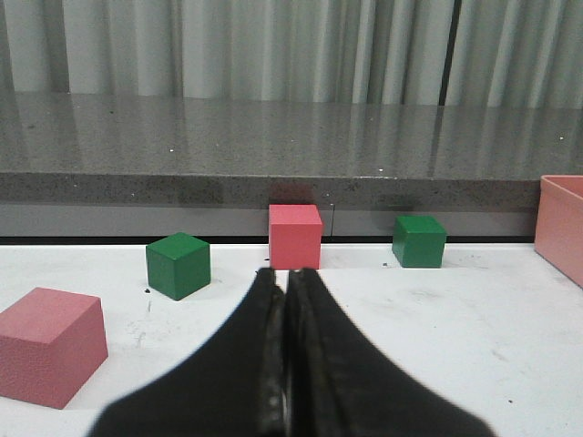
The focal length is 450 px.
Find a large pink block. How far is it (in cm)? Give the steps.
Location: (46, 342)
Endpoints: (54, 289), (54, 407)
Span in the image = 407 − 289 = 118 px
True span ≈ 8.9 cm
Depth = focal length × true span ÷ span in the image = 450 × 8.9 ÷ 118 = 33.9 cm
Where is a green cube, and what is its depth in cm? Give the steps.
Location: (419, 240)
Endpoints: (393, 240), (445, 242)
Span in the image = √((445 − 393)² + (242 − 240)²) = 52 px
True span ≈ 6.2 cm
Depth = focal length × true span ÷ span in the image = 450 × 6.2 ÷ 52 = 53.7 cm
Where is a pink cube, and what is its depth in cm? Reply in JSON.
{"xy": [293, 235], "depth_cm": 51.4}
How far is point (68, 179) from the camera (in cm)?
54.5
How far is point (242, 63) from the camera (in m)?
1.148
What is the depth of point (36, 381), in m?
0.320
